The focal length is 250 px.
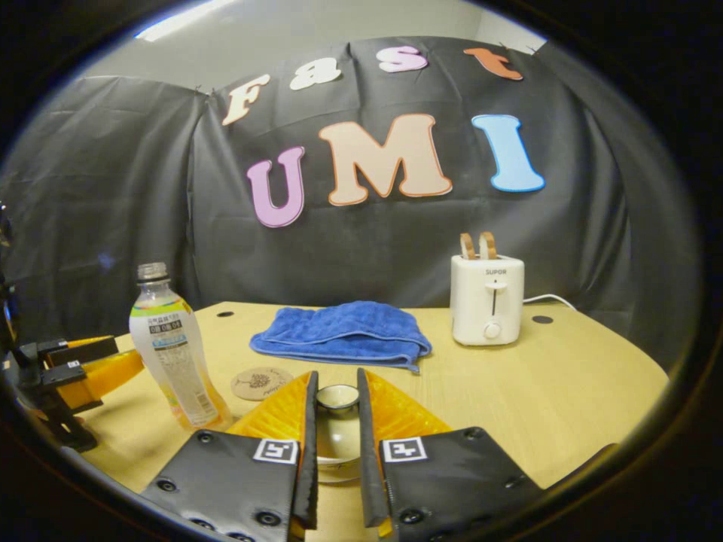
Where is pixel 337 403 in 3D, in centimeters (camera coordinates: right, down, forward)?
(-1.1, 7.5, 10.4)

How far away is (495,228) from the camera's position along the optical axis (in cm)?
58.9

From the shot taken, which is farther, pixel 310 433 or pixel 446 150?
pixel 446 150

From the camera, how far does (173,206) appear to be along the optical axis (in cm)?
82.4

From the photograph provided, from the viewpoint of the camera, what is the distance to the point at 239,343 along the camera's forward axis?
433 millimetres

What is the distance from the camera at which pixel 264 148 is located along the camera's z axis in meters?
0.802

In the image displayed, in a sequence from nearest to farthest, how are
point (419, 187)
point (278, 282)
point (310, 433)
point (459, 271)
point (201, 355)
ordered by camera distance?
1. point (310, 433)
2. point (201, 355)
3. point (459, 271)
4. point (419, 187)
5. point (278, 282)

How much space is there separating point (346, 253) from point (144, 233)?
0.903m

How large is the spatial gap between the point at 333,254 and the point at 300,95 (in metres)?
0.794

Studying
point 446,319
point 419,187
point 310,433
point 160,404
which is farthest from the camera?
point 419,187

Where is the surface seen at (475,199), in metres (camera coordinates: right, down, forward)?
(0.325, -0.230, 0.606)

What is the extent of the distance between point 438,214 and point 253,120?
0.925 m

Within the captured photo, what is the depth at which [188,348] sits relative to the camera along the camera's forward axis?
0.463 ft

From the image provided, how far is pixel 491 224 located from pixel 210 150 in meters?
1.221

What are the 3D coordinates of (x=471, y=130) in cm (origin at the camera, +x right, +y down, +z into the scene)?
(35.0, -48.7, 57.1)

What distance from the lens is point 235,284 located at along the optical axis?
2.960 feet

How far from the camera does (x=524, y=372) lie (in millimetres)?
261

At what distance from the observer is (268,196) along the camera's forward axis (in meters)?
0.812

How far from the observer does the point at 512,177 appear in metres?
0.539

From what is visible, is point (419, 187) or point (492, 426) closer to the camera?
point (492, 426)

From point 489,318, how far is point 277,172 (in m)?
0.840

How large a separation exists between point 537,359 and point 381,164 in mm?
692

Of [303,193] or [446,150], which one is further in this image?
[303,193]
